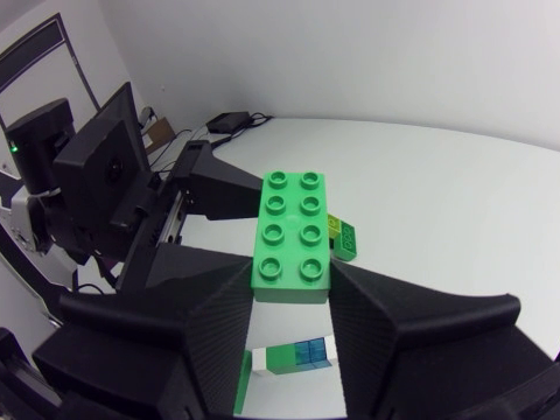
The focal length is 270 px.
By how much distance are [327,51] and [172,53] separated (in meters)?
1.10

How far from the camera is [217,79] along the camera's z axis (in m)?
1.18

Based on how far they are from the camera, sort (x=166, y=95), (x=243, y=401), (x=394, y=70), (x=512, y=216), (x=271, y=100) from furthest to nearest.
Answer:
1. (x=166, y=95)
2. (x=271, y=100)
3. (x=394, y=70)
4. (x=512, y=216)
5. (x=243, y=401)

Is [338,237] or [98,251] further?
[338,237]

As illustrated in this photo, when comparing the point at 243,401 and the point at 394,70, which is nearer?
the point at 243,401

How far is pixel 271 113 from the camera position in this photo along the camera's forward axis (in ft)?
3.58

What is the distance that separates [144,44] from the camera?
1462 millimetres

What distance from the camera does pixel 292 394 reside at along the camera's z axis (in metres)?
0.28

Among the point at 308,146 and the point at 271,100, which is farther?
the point at 271,100

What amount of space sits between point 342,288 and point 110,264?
31.75 inches

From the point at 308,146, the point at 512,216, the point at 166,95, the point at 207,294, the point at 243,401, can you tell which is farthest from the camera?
the point at 166,95

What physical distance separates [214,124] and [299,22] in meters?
0.66

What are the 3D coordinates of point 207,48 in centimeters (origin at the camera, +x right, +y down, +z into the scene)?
(-35.5, -75.4, 105.2)

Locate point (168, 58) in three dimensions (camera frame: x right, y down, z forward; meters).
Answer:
(-0.716, -0.933, 1.367)

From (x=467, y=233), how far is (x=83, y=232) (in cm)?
47.0

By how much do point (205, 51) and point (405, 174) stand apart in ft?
3.58

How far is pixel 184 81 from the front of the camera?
141.2 centimetres

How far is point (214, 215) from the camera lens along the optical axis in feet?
0.58

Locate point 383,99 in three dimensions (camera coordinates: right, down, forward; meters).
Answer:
(0.296, -0.317, 0.677)

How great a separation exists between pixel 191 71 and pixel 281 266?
4.965 feet

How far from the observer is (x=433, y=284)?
0.31 metres

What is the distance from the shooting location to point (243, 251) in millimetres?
516

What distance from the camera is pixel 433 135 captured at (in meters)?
0.57
